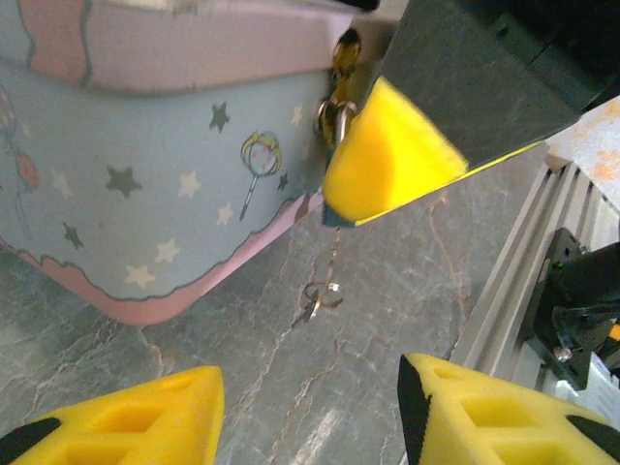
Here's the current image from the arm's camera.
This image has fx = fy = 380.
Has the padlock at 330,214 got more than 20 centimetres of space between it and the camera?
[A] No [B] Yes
[A] No
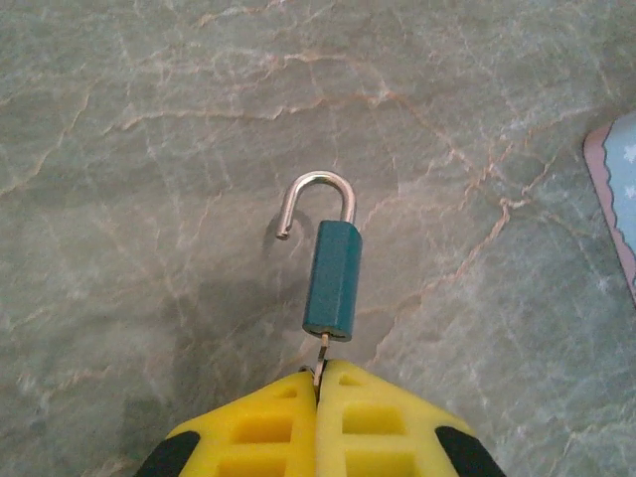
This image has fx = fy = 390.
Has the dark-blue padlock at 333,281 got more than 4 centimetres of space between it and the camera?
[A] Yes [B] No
[A] Yes
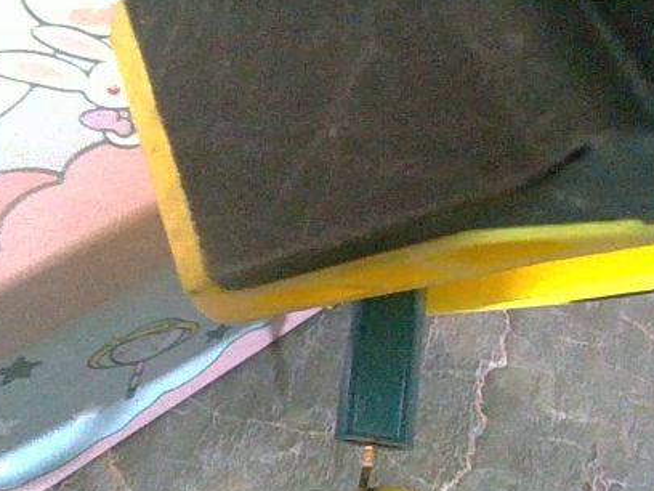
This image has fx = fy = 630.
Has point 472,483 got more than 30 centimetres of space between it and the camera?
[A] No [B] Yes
[A] No
